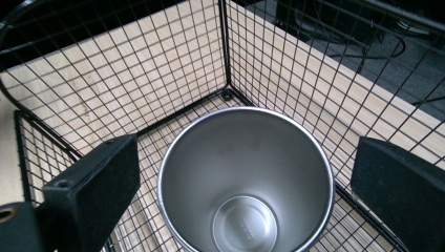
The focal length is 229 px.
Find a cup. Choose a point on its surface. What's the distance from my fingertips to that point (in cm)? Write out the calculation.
Where the fingertips would meet: at (240, 139), depth ≈ 11.2 cm
Cup: at (241, 173), depth ≈ 19.2 cm
Forward = object depth − fingertip depth = 19.2 − 11.2 = 8.0 cm
Right of the fingertips ≈ 0.8 cm
Down from the fingertips ≈ 3.4 cm
Distance = √(forward² + right² + down²) = √(8.0² + 0.8² + 3.4²) = 8.7 cm
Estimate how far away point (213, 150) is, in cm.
16.1
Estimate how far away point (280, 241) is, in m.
0.18
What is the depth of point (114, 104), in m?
0.32
